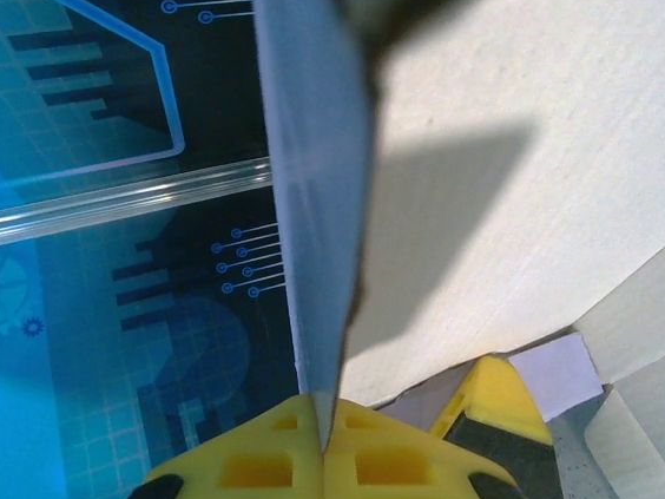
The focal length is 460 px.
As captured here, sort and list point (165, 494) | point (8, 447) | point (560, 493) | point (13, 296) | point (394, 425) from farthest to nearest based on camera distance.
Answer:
point (13, 296) → point (8, 447) → point (560, 493) → point (394, 425) → point (165, 494)

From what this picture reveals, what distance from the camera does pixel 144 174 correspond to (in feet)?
2.47

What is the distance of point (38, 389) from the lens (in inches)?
25.46

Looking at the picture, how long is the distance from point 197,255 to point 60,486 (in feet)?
1.24

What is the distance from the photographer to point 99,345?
2.245 ft

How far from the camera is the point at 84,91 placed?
1.870 feet

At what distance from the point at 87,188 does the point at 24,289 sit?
0.611ft

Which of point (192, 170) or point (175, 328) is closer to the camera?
point (175, 328)

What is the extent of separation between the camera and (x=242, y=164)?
0.81 m

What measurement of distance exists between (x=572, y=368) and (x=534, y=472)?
5.9 cm

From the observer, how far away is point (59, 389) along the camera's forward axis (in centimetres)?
65.1

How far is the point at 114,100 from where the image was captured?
59.9 cm

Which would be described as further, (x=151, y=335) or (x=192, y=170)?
(x=192, y=170)

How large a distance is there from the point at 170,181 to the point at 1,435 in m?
0.45

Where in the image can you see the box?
(528, 142)

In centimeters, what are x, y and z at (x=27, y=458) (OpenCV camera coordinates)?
(-41.8, 28.6, 61.1)

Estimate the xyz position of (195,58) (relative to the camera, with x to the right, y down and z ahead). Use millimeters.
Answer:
(-174, -242, 578)

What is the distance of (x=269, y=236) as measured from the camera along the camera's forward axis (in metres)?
0.80
